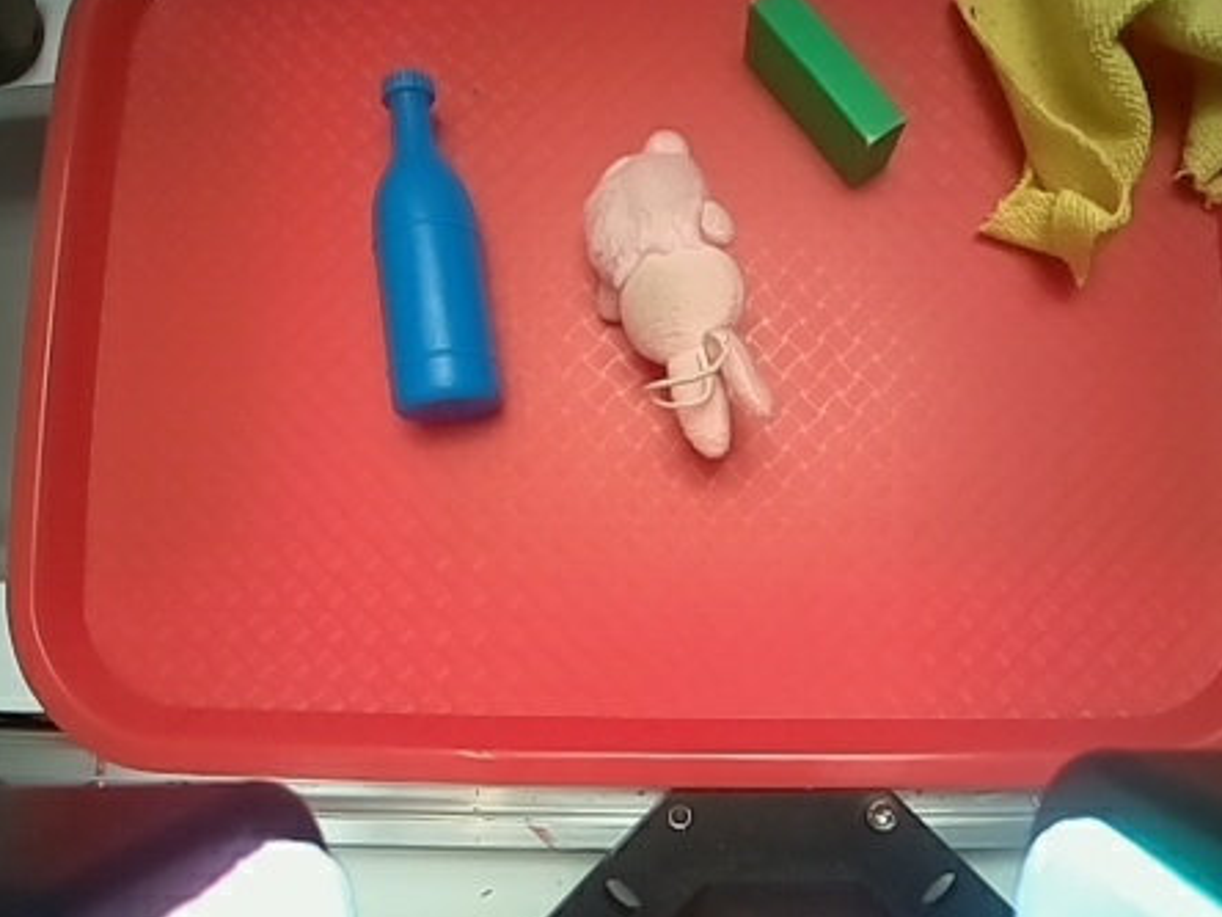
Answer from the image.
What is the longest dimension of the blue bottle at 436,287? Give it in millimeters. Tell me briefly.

114 mm.

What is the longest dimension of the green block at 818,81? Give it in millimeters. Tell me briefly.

66 mm.

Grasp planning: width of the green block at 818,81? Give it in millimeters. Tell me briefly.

roughly 29 mm

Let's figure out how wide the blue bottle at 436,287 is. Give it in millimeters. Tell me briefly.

roughly 33 mm

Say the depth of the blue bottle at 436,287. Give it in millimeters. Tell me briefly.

It's 271 mm away.

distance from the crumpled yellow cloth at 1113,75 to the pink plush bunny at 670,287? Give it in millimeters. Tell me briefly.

That's roughly 152 mm.

